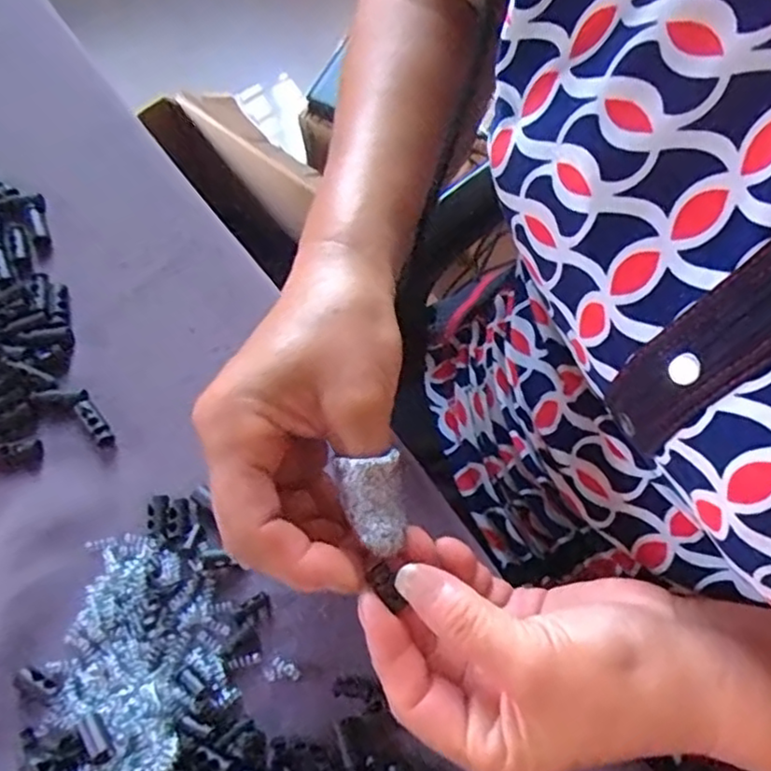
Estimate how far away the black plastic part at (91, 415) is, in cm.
32.6
